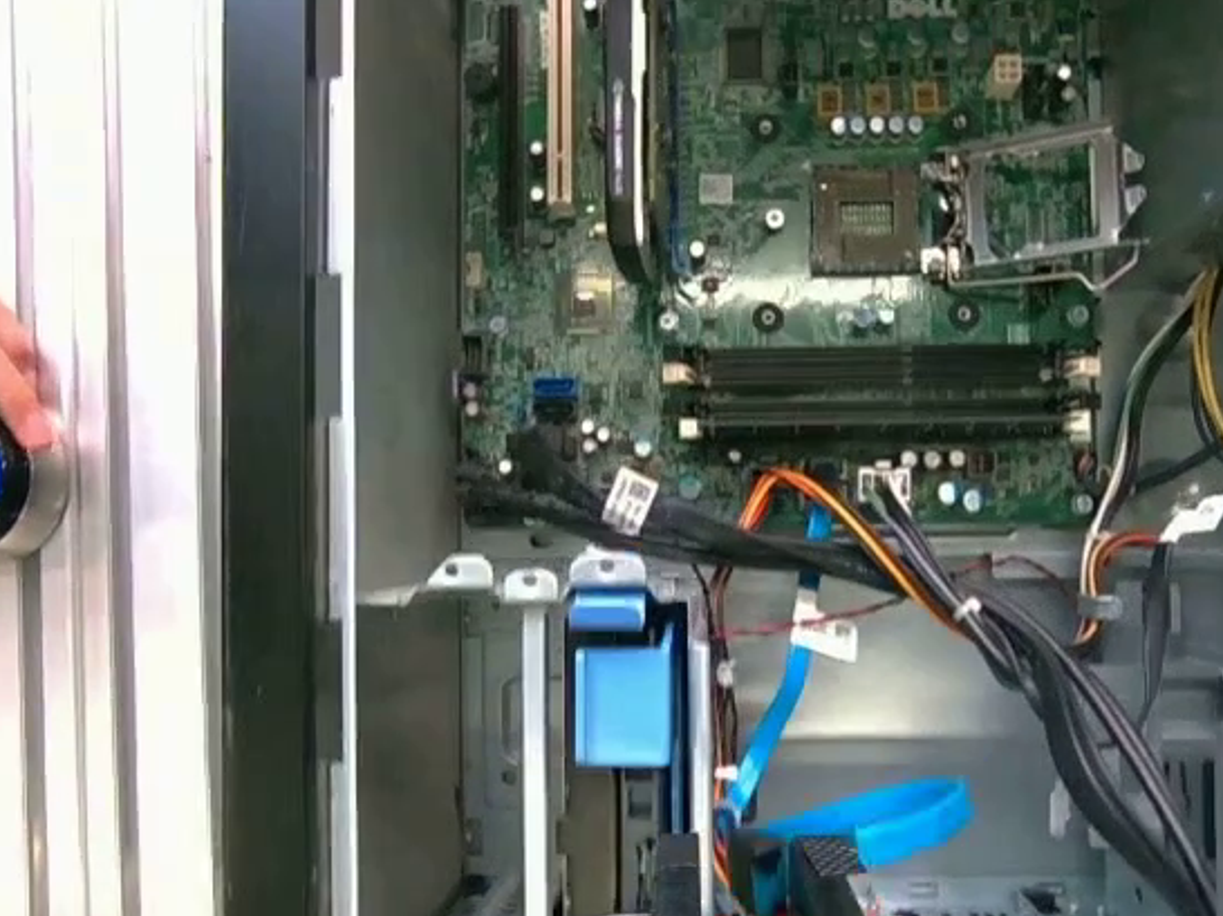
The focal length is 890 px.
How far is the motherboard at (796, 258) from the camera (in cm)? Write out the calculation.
Physical size: about 22.4 cm
Edge pixels: (464, 258), (1060, 258)
Apparent size = 1060 - 464 = 596 px
Distance = focal length * physical size / apparent size = 890 * 22.4 / 596 = 33.4 cm
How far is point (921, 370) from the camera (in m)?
0.332
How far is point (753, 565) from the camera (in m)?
0.285
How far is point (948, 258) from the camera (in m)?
0.337
